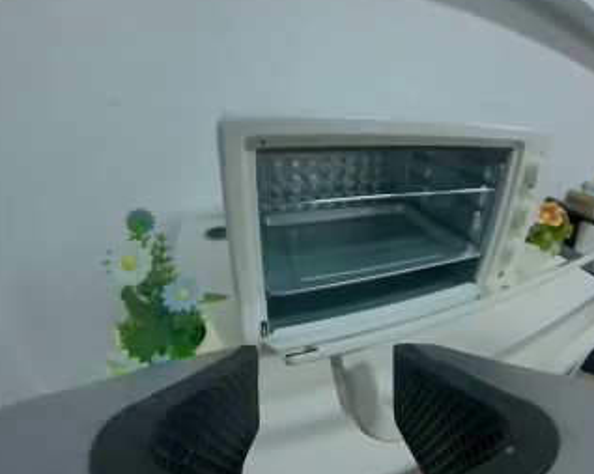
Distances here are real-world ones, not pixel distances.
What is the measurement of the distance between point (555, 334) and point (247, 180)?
467mm

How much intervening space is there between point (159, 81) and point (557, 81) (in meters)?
1.369

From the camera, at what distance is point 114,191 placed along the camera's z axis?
0.594 metres

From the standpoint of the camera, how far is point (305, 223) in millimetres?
482

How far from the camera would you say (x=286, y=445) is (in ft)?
0.773

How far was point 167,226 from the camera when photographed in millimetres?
664

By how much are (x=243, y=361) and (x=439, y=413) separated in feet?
0.200

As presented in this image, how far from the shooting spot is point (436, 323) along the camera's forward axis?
34.4cm

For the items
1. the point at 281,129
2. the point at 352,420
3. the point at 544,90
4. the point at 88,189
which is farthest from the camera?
the point at 544,90

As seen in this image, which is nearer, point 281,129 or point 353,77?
point 281,129

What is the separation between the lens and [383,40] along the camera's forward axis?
22.72 inches

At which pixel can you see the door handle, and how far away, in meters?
(363, 402), 0.267 meters

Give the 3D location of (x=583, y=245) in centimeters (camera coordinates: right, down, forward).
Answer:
(124.6, 6.8, 89.0)

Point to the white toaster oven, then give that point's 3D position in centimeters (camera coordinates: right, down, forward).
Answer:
(372, 228), at (12.8, -1.3, 46.7)

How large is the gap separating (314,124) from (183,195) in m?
0.514

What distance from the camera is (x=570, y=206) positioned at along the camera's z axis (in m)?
0.898

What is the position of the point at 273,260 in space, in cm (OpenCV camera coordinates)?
(-3.1, 3.1, 37.2)

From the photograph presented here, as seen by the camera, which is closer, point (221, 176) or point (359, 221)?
point (221, 176)

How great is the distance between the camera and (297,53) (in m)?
0.555
